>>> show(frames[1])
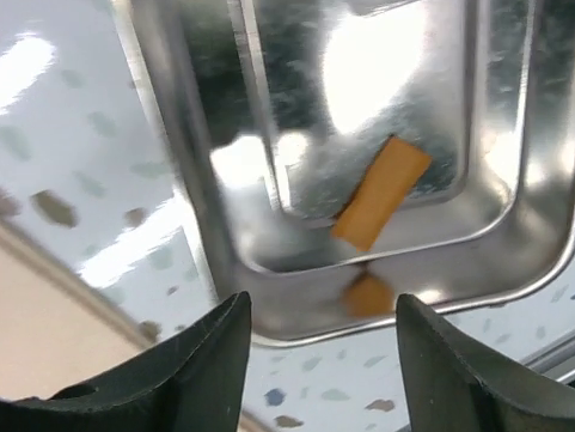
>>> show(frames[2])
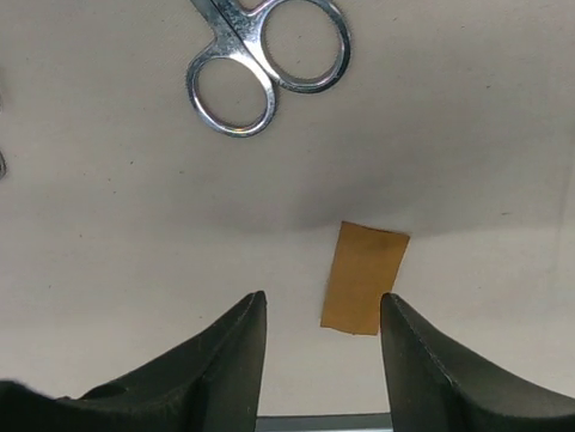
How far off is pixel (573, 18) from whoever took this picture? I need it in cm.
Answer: ~11.8 cm
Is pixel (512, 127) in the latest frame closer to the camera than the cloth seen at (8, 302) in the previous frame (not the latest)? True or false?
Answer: True
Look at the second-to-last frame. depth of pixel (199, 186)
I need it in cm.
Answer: ~18.6 cm
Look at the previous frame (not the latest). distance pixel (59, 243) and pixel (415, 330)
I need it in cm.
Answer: ~17.4 cm
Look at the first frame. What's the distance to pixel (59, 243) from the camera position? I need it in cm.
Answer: ~22.3 cm
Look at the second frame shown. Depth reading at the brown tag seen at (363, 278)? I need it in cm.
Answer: ~18.1 cm
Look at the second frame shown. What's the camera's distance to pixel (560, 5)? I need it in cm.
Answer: ~11.6 cm
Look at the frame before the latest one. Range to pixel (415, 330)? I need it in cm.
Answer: ~11.7 cm
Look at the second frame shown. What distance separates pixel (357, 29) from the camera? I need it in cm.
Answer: ~13.1 cm
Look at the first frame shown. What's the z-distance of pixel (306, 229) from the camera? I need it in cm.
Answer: ~22.7 cm
